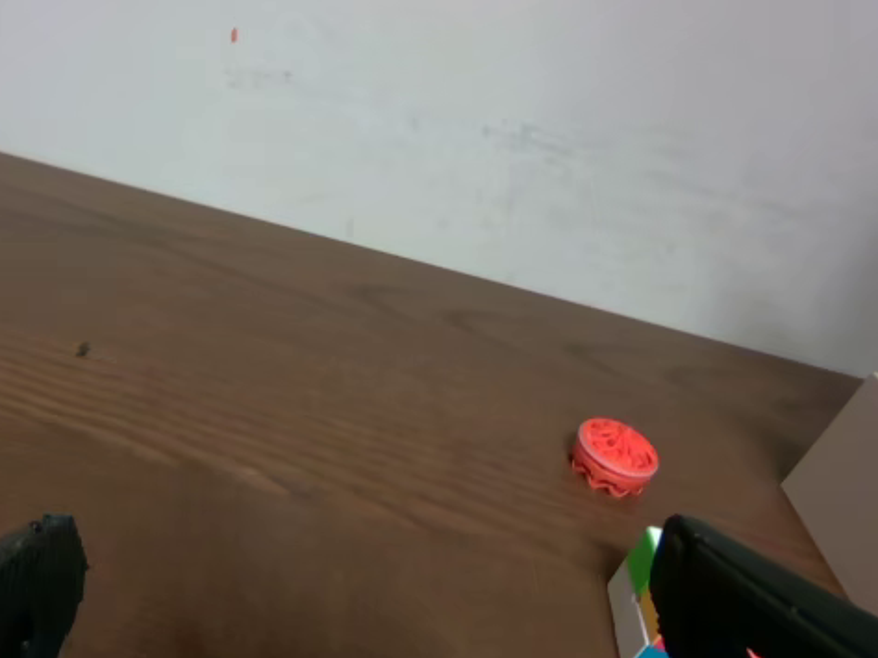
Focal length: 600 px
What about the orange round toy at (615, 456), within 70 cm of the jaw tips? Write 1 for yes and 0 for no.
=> 1
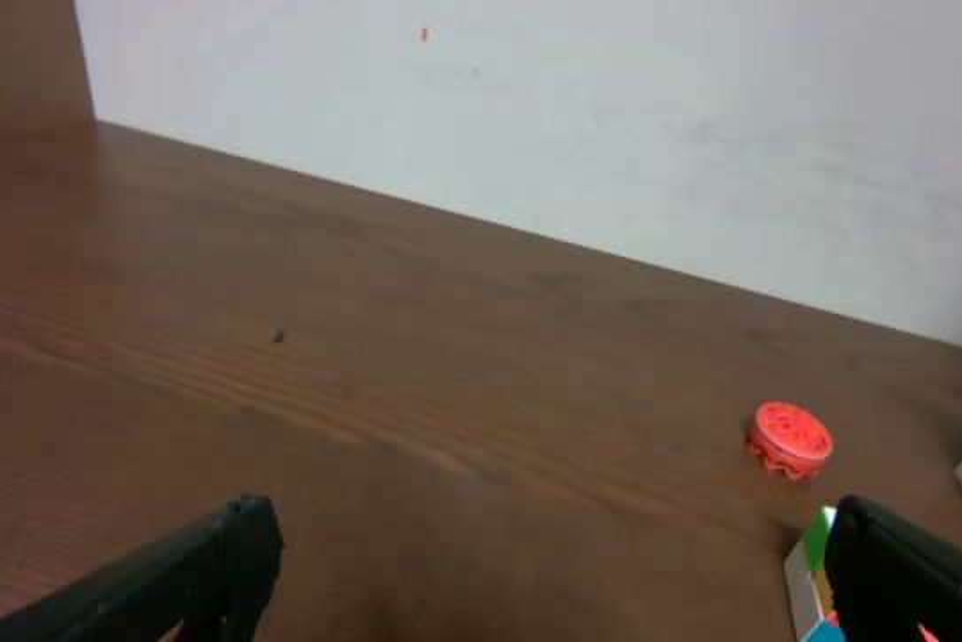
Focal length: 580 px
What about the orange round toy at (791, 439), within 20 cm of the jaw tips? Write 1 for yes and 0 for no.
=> 0
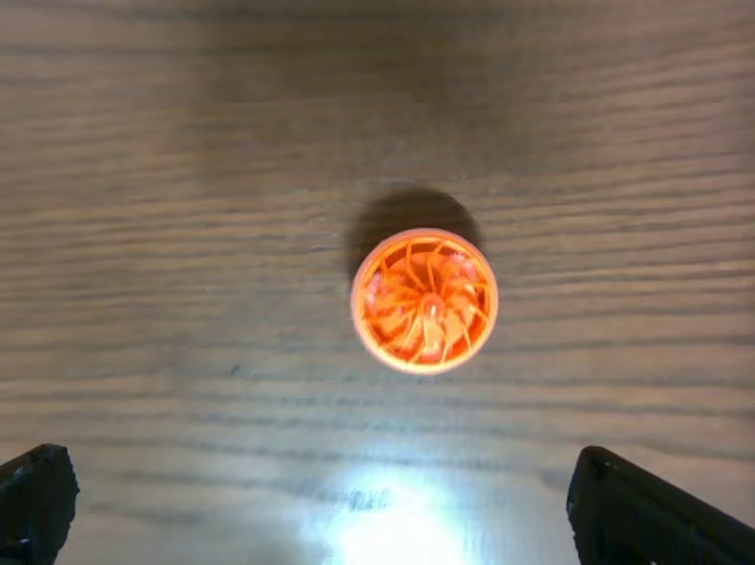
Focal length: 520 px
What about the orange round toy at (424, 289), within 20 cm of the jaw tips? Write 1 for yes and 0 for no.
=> 1
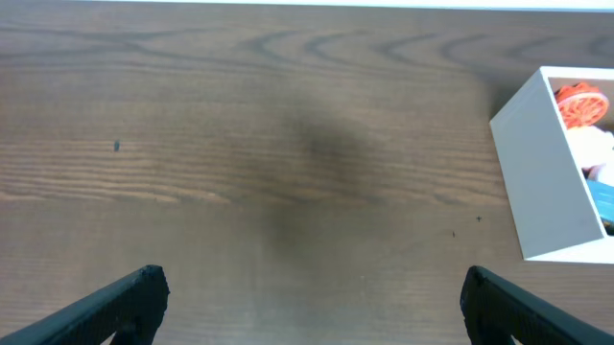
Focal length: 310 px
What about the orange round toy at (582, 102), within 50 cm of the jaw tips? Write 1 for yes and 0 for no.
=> 1
